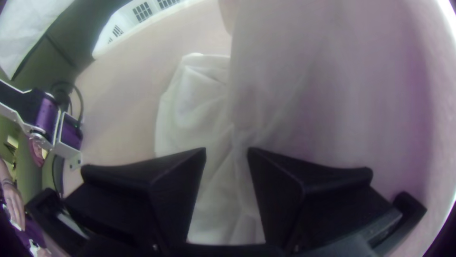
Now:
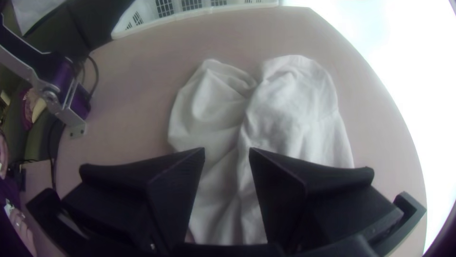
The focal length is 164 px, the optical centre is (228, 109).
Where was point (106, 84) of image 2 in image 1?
[92, 108]
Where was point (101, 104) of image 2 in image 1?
[91, 130]
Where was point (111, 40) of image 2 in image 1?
[93, 60]
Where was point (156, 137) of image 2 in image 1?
[145, 155]
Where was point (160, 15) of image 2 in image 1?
[140, 21]
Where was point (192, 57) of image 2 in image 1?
[170, 57]
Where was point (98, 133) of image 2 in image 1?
[92, 160]
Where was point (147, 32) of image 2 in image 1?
[125, 43]
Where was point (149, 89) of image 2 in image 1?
[132, 103]
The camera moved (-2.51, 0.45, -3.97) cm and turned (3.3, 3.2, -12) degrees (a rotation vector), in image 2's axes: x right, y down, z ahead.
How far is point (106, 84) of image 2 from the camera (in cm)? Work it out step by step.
In image 1: (92, 108)
Lens distortion: too large to triangulate
Depth by eye: about 27.6 cm
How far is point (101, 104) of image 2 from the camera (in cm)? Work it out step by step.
In image 1: (91, 130)
Lens distortion: too large to triangulate
Depth by eye: about 24.8 cm
